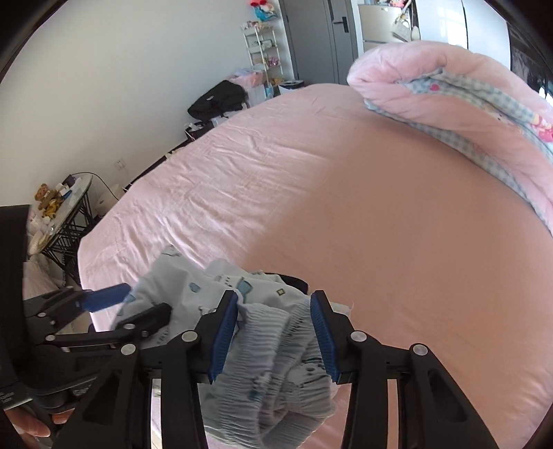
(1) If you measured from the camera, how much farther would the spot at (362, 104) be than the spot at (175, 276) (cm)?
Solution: 53.2
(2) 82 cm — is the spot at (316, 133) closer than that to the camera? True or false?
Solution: true
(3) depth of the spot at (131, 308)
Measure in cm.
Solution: 13.3
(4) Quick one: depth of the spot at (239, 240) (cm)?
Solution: 35.4
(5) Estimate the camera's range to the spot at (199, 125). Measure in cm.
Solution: 157.5
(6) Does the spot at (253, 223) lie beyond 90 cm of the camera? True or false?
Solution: false
